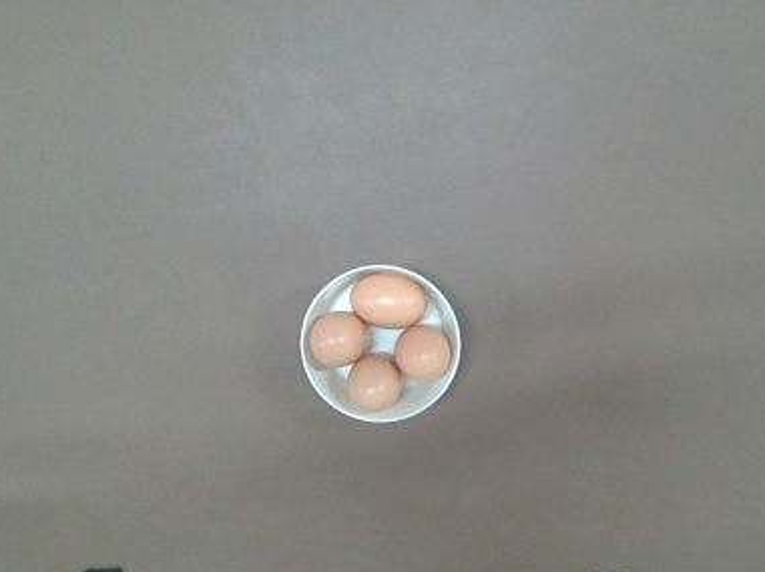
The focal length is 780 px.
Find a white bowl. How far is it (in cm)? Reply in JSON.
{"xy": [418, 396], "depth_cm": 58.4}
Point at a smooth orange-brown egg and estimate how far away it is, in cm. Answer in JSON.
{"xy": [422, 350], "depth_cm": 57.3}
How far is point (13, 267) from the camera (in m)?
0.62
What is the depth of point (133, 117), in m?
0.60
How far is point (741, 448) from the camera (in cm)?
63.1
